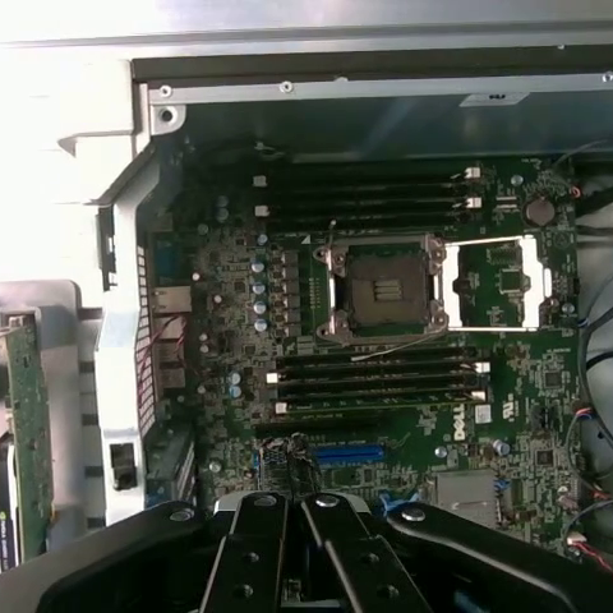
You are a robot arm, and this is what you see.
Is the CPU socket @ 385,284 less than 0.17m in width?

yep

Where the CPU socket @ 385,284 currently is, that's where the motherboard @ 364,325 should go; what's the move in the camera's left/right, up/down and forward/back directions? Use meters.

right: 0.015, up: 0.029, back: 0.000

